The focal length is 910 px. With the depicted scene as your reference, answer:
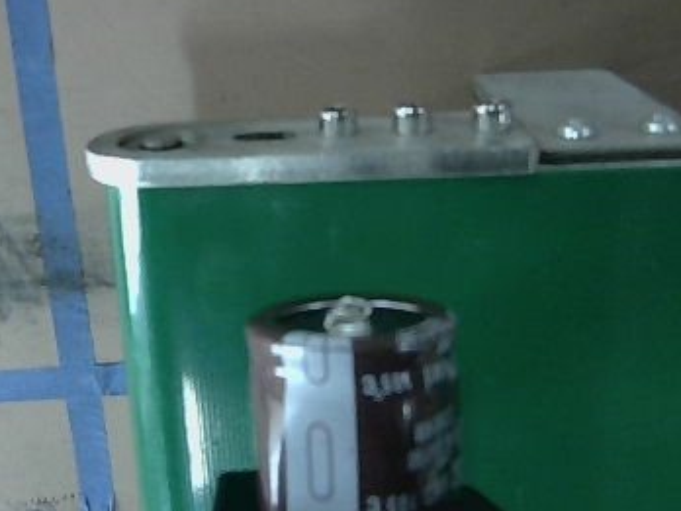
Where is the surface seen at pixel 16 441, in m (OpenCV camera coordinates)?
(-0.095, 0.054, 0.264)

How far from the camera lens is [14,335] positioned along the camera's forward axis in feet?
0.823

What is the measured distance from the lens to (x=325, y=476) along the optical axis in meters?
0.121

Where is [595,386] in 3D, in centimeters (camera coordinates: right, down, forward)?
(5.0, 2.5, 18.3)

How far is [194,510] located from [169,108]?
10.0cm

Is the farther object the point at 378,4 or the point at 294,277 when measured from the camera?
the point at 378,4

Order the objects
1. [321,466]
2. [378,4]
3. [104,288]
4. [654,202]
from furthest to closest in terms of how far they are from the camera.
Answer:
[104,288] > [378,4] > [654,202] > [321,466]

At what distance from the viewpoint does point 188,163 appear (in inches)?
6.33

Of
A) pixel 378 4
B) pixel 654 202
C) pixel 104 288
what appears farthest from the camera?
pixel 104 288

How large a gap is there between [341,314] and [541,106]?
88 mm

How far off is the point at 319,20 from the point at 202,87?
0.034 metres

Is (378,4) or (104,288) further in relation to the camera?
(104,288)

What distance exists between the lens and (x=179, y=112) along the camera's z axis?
229 mm

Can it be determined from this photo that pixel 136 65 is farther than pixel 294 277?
Yes

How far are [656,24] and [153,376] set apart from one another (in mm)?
148

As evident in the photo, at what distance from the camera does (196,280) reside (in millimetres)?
170

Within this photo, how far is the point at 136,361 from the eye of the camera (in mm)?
179

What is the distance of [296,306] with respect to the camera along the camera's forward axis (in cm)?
13.8

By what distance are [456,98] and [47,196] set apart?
0.110 m

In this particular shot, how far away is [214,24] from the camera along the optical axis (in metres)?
0.221

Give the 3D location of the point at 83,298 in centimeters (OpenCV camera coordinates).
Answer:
(-7.1, 1.2, 24.8)

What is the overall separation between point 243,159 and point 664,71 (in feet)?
0.406

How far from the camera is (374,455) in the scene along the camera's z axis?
121mm
